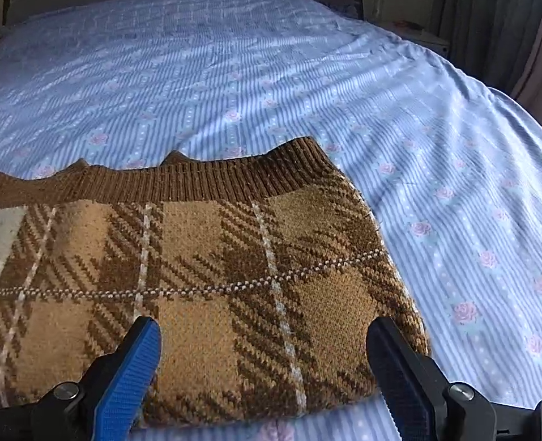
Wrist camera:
[request] Distance of the bed located at [514, 233] from the lens?
[reply] 28.5 cm
[request] Can you see whether the spot at [163, 182] or the spot at [102, 87] is farther from the camera?
[reply] the spot at [102, 87]
[request] How far into the scene is the spot at [280, 91], counting from the camera?
[reply] 48.4 cm
[request] The spot at [26, 212] and the spot at [72, 13]: which is further from the camera?
[reply] the spot at [72, 13]
[request] Depth reading at the spot at [68, 253]?
[reply] 20.4 cm
[request] Find the distance between the spot at [114, 204] and the camera.
[reply] 24.4 cm
[request] Distance between the spot at [114, 204] and the bed located at [514, 233] please
[reply] 36.2 cm
